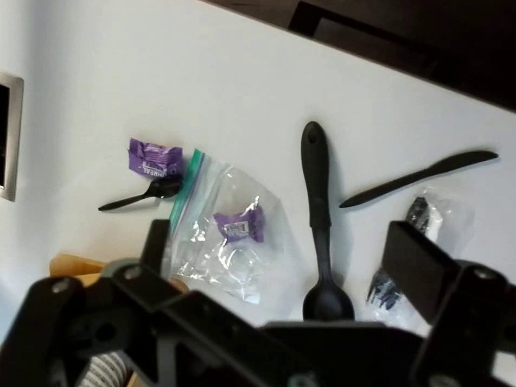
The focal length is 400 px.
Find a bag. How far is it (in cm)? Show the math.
Location: (229, 262)
Opposite edges: (176, 209), (306, 277)
Size in pixels = sqrt((306 - 176)^2 + (277 - 209)^2) = 147 px
Actual size: about 19.1 cm
Depth = focal length * actual size / size in pixels = 400 * 19.1 / 147 = 52.0 cm
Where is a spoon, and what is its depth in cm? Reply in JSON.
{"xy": [320, 216], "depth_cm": 44.8}
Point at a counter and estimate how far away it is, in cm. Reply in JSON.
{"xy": [112, 67], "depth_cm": 47.1}
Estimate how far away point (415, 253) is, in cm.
13.8
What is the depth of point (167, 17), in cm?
43.2
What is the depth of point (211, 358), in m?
0.080
